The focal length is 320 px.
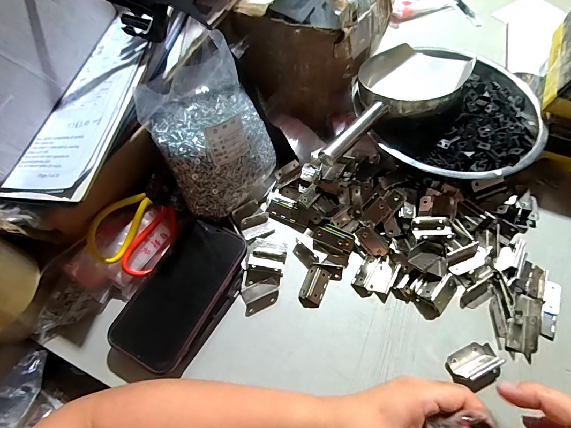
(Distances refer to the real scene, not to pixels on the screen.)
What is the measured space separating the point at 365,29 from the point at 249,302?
376 millimetres

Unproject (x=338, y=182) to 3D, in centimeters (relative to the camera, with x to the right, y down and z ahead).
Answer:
(7.0, -4.2, 42.2)

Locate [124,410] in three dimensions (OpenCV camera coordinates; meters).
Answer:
(-0.129, 0.157, 0.256)

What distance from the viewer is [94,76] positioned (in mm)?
349

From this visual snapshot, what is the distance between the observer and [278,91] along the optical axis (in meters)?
0.45

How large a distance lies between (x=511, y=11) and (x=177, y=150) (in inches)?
29.04

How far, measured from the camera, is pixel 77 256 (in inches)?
13.87

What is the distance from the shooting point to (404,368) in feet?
1.09

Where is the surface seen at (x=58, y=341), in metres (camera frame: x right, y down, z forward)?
(-0.244, 0.138, 0.346)

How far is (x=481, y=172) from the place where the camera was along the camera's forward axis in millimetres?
381

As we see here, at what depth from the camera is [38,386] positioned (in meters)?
0.33

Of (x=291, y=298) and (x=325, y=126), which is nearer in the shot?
(x=291, y=298)

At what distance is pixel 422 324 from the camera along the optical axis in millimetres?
358

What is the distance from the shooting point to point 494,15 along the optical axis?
25.52 inches

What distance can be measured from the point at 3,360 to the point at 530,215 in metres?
0.64

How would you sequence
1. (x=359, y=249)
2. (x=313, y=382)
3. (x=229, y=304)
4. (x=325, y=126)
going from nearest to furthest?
1. (x=313, y=382)
2. (x=229, y=304)
3. (x=359, y=249)
4. (x=325, y=126)

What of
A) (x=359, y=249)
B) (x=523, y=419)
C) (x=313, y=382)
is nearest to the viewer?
(x=523, y=419)

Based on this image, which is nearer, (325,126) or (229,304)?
(229,304)

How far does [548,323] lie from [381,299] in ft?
0.60

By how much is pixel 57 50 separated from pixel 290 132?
0.905 ft

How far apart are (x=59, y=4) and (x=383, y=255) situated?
0.44 m

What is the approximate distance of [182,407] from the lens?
261 millimetres

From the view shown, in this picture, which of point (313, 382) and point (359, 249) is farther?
point (359, 249)
